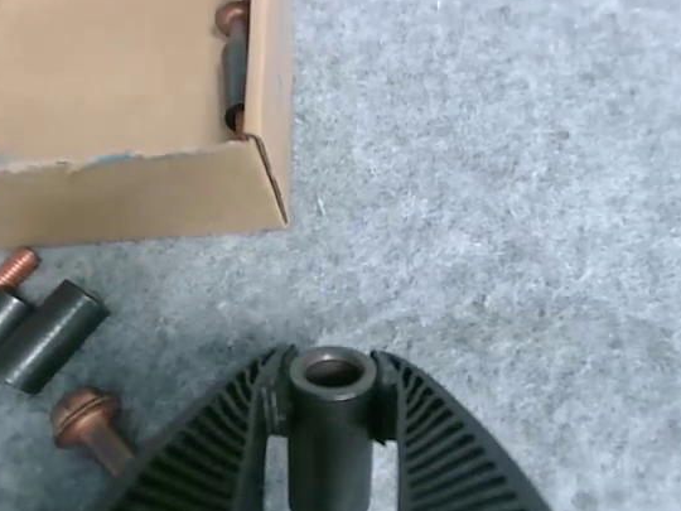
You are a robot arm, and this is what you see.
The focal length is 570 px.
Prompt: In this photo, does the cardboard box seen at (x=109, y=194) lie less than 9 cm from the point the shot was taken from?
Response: no

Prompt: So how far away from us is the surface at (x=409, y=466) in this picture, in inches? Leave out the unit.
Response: 3.5

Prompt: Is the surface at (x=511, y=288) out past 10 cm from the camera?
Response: yes

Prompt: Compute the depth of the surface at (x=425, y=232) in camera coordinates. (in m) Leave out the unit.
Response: 0.200

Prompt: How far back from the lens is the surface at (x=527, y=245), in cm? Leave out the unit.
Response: 19.2

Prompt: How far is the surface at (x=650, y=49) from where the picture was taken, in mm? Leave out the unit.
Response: 227

